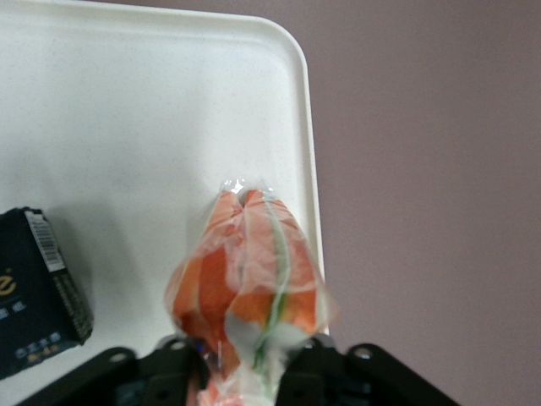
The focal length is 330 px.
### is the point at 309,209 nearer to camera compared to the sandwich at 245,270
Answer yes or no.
No.

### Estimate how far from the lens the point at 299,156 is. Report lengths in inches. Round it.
9 in.

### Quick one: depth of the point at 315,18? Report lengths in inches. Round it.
9 in.

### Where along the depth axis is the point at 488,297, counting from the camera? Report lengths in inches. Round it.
10 in.

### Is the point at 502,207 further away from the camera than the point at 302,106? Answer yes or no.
Yes.

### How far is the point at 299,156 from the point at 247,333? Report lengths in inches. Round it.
5 in.

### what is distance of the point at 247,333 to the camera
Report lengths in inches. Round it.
4 in.

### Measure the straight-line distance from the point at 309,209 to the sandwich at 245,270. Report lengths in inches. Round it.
4 in.

